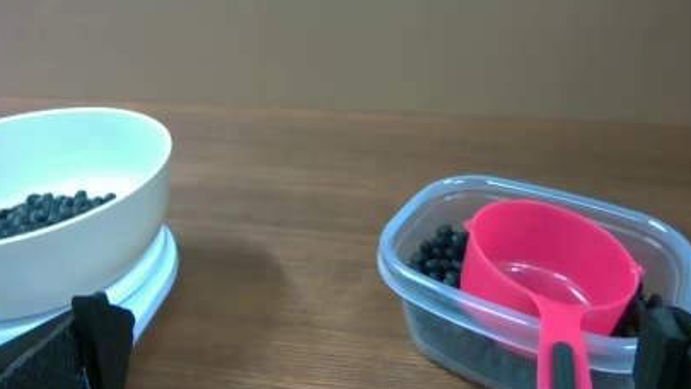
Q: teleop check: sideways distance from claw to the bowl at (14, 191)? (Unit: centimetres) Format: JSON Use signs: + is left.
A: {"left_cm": 25.8}
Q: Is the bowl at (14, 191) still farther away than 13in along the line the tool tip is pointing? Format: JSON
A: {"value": false}
